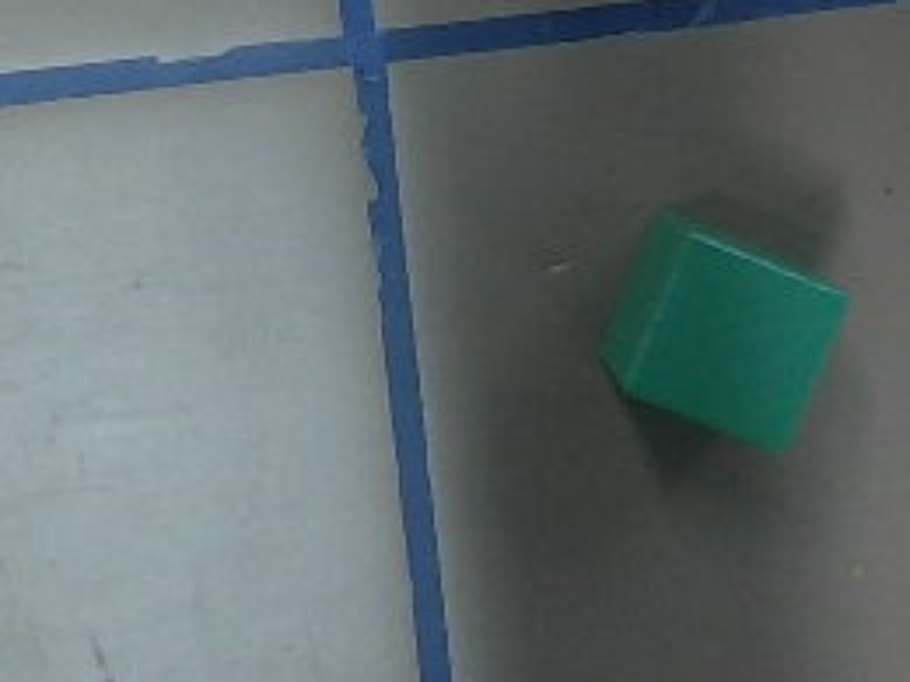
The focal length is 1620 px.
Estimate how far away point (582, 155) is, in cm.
50.3
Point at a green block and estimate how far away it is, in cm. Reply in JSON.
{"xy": [722, 334], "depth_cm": 45.5}
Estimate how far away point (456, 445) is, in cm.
51.2
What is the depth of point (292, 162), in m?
0.505
